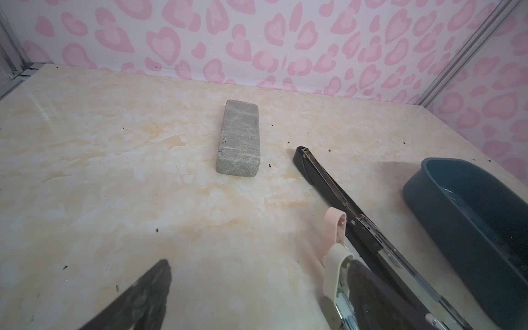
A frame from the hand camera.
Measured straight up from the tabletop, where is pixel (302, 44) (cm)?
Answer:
It's 10cm up.
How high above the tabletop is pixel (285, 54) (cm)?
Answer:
Its height is 7cm.
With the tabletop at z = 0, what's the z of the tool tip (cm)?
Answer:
I'd estimate 13cm.
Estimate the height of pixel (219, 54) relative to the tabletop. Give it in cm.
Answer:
It's 5cm up.
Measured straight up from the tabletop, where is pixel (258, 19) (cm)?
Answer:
It's 14cm up.
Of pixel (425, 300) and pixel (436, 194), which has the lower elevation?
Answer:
It's pixel (425, 300).
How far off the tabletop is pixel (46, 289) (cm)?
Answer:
Its height is 0cm.
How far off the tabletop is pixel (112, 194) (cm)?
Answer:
It's 0cm up.
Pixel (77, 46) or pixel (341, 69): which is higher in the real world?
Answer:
Pixel (341, 69) is higher.
